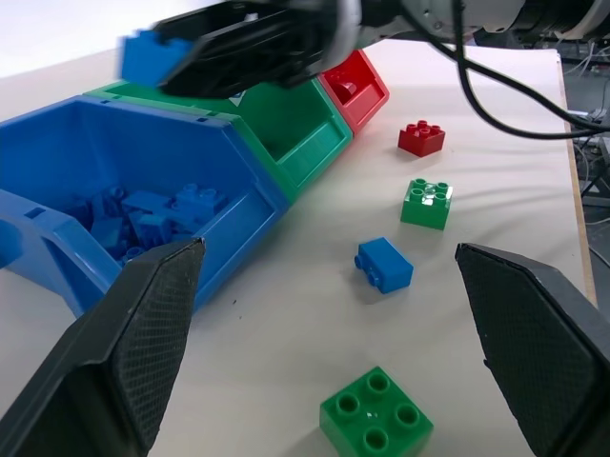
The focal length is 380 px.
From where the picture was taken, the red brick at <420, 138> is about 352 mm away.
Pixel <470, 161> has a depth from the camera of 350 mm.
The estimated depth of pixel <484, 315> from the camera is 88 mm.
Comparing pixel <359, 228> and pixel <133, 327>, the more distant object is pixel <359, 228>.
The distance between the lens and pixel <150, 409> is 68 mm.
